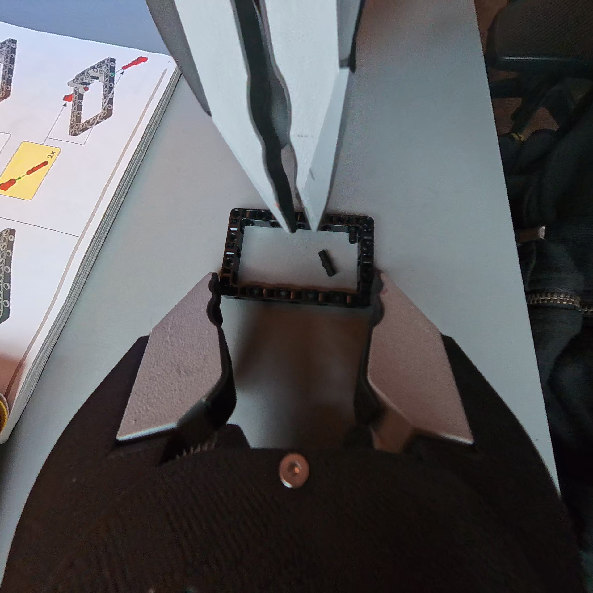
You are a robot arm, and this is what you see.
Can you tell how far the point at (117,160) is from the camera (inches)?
6.6 inches
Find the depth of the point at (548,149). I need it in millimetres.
250 millimetres
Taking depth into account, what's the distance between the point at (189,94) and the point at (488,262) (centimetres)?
23.8 centimetres
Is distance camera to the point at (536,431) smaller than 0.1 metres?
nope
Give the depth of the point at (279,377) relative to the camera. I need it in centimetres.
13.9 centimetres
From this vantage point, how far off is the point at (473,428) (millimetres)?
61 millimetres
